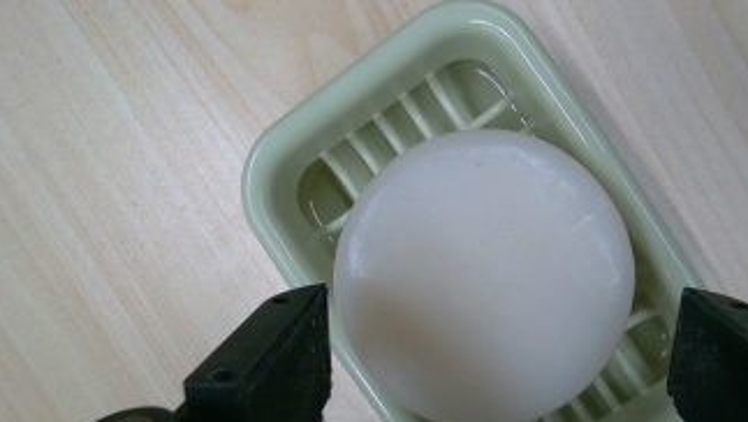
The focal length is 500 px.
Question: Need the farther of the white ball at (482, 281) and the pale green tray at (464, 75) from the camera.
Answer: The pale green tray.

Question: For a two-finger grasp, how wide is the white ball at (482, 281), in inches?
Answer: 2.4 in.

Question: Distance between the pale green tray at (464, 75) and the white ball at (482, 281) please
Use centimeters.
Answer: 6.2 cm.

